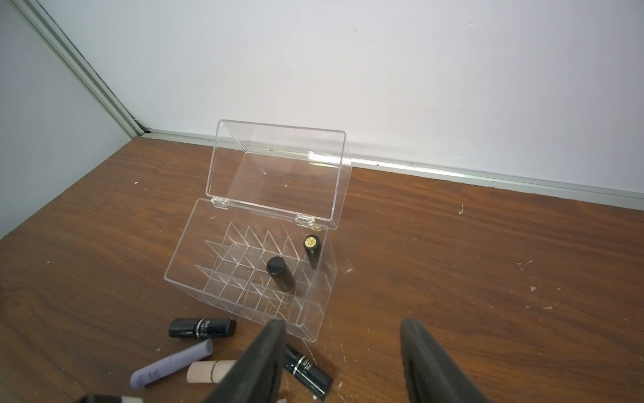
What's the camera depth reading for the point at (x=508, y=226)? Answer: about 0.343 m
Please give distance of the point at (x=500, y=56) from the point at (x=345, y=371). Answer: about 0.392 m
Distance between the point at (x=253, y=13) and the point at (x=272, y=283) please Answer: about 0.367 m
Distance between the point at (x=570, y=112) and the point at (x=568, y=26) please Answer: about 0.102 m
